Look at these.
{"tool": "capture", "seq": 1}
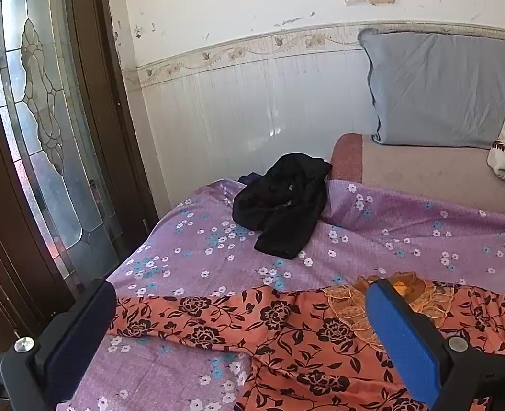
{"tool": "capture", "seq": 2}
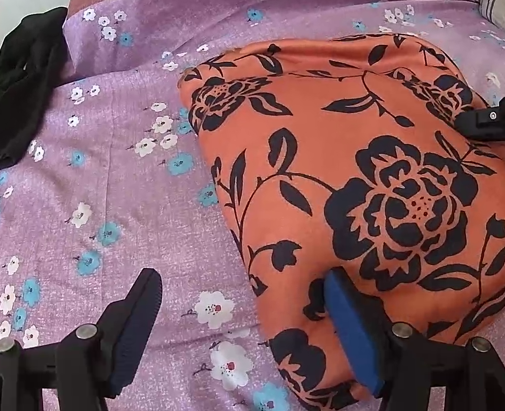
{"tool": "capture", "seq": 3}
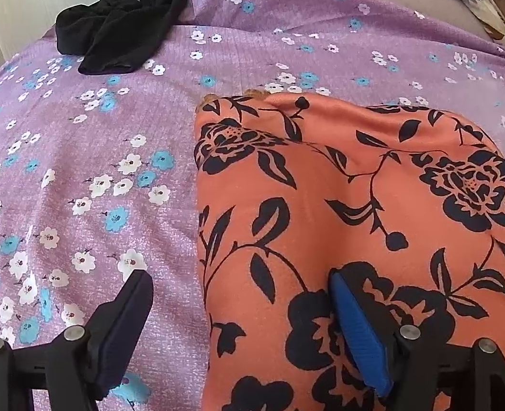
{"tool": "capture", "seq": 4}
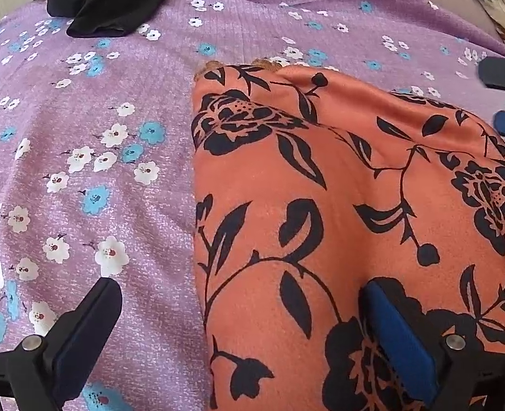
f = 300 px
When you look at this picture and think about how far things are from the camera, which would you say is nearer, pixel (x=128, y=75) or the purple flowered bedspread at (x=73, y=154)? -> the purple flowered bedspread at (x=73, y=154)
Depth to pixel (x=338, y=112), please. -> about 19.8 centimeters
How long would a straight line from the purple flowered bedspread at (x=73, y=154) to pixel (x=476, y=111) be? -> about 45.9 centimeters
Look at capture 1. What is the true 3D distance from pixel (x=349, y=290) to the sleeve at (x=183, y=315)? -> about 34.5 centimeters
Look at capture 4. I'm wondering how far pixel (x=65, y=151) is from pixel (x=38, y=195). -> about 4.8 centimeters
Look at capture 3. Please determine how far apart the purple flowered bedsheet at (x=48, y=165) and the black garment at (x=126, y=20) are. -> about 31.3 centimeters
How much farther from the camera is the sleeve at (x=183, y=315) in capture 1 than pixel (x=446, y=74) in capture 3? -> 17.5 centimeters
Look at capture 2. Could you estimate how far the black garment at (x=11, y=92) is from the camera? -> about 32.3 centimeters
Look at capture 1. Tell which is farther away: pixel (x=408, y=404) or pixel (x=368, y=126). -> pixel (x=368, y=126)
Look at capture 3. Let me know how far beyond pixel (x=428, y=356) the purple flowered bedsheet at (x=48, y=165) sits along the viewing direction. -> about 18.9 centimeters
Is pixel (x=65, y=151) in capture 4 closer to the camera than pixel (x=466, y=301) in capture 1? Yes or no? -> yes
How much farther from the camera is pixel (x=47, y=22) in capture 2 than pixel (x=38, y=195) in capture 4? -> 18.9 centimeters
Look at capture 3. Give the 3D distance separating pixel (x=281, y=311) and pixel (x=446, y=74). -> about 50.8 centimeters
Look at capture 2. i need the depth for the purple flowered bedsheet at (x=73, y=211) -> about 22.7 centimeters
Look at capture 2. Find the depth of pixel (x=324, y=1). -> about 37.5 centimeters
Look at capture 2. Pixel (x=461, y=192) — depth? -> about 11.1 centimeters
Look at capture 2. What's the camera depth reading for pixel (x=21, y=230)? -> about 22.6 centimeters
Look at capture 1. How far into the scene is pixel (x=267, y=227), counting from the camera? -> about 76.9 centimeters
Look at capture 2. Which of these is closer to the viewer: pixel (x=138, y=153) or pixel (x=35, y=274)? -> pixel (x=35, y=274)
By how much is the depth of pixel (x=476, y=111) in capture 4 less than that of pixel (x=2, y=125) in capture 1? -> 34.9 centimeters
